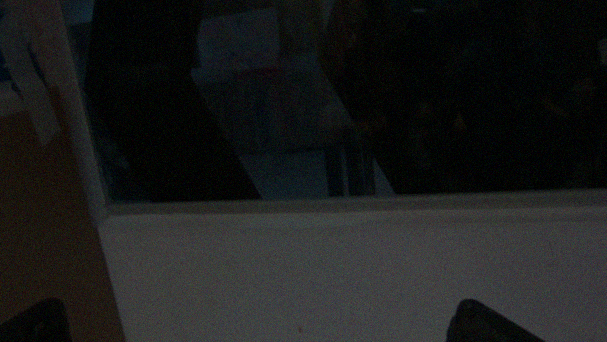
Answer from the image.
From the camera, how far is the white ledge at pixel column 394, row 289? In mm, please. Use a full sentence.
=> The distance between the lens and the white ledge at pixel column 394, row 289 is 706 millimeters.
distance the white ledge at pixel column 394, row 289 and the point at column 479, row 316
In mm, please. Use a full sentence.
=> The distance from the white ledge at pixel column 394, row 289 to the point at column 479, row 316 is 646 millimeters.
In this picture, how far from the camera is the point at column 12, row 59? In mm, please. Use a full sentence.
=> The depth at the point at column 12, row 59 is 631 millimeters.
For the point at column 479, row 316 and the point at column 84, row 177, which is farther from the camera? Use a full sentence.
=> From the camera's viewpoint, the farther of the point at column 479, row 316 and the point at column 84, row 177 is the point at column 84, row 177.
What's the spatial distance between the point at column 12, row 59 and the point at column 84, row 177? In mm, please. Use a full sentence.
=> The actual distance between the point at column 12, row 59 and the point at column 84, row 177 is close to 224 millimeters.
